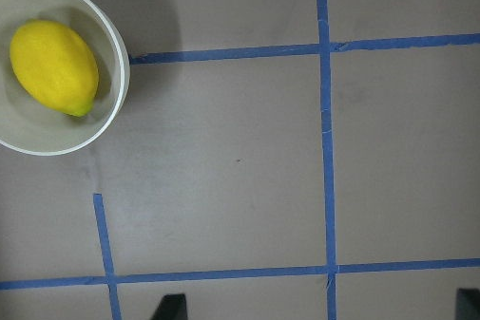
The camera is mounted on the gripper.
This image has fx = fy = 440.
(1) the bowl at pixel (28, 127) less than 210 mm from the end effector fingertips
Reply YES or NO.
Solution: NO
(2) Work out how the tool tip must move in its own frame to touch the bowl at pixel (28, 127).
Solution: left: 256 mm, up: 49 mm, forward: 259 mm
